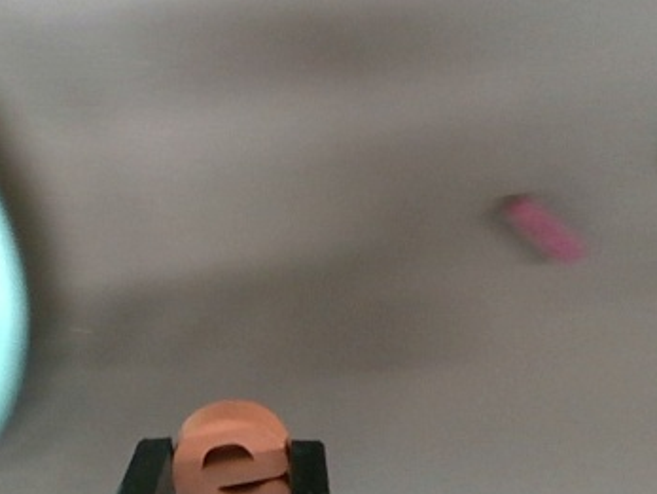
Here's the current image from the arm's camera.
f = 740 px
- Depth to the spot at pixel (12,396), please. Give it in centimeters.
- The camera is 25.7 cm from the spot at pixel (12,396).
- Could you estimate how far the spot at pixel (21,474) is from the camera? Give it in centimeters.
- Depth: 27.0 cm.
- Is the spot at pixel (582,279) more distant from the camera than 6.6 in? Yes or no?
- yes
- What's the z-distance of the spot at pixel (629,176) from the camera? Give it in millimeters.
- Depth: 240 mm.
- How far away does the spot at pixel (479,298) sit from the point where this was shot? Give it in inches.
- Maybe 10.0 in.
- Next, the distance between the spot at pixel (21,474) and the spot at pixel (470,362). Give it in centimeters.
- They're about 17.0 cm apart.
